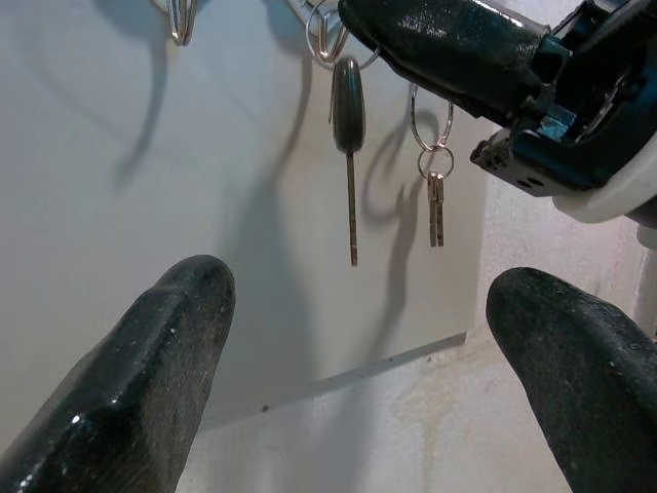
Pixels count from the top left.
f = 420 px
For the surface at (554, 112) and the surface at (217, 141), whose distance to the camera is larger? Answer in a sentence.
From the camera's viewpoint, the farther of the surface at (554, 112) and the surface at (217, 141) is the surface at (217, 141).
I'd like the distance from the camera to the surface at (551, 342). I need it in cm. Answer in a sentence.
The surface at (551, 342) lies at roughly 8 cm from the camera.
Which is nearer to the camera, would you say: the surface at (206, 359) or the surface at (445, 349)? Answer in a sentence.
Comparing the surface at (206, 359) and the surface at (445, 349), the smaller distance from the camera belongs to the surface at (206, 359).
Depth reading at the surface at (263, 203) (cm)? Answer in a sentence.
Seen from the camera, the surface at (263, 203) lies at a depth of 19 cm.
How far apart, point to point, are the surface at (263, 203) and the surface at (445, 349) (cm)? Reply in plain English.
Straight-line distance, the surface at (263, 203) to the surface at (445, 349): 17 cm.
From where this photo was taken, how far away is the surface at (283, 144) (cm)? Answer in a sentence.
The range from the camera to the surface at (283, 144) is 18 cm.
